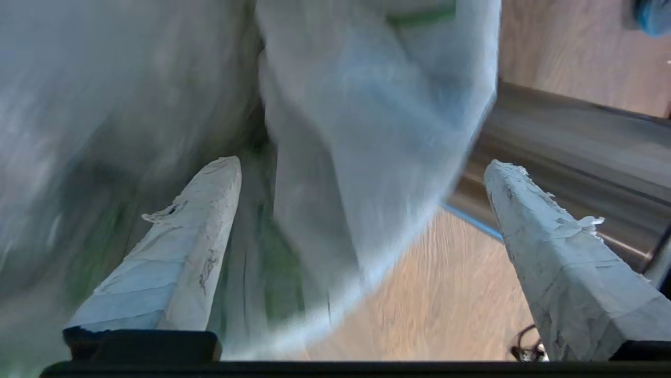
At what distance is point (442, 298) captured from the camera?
751 mm

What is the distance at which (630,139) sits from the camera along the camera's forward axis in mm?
349

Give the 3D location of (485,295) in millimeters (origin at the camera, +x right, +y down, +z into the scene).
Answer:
(361, 256, 822)

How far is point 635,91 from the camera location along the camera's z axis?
2.364 feet

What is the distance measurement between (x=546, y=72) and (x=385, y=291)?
479 mm

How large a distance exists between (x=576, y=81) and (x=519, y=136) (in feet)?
0.99

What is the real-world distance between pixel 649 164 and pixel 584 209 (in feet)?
0.23

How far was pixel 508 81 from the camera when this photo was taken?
0.53 m

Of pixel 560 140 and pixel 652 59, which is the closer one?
pixel 560 140

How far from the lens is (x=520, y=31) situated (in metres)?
0.50

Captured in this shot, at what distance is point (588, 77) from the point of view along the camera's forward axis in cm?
62.5

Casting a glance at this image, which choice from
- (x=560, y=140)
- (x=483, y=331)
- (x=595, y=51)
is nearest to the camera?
(x=560, y=140)

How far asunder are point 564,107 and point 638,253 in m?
0.19

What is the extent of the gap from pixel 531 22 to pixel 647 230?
1.145 ft

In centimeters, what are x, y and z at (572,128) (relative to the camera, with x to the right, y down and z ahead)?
(27.8, -7.2, 39.6)

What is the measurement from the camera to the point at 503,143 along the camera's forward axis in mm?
449

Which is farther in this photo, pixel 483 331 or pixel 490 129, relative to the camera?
pixel 483 331

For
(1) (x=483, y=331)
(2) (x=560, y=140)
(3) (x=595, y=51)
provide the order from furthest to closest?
(1) (x=483, y=331)
(3) (x=595, y=51)
(2) (x=560, y=140)

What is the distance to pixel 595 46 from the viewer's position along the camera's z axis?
0.60m

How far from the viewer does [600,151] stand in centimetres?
36.6

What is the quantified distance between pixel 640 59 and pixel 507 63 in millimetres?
397

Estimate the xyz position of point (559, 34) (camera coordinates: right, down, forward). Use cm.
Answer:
(36.1, -25.1, 54.6)
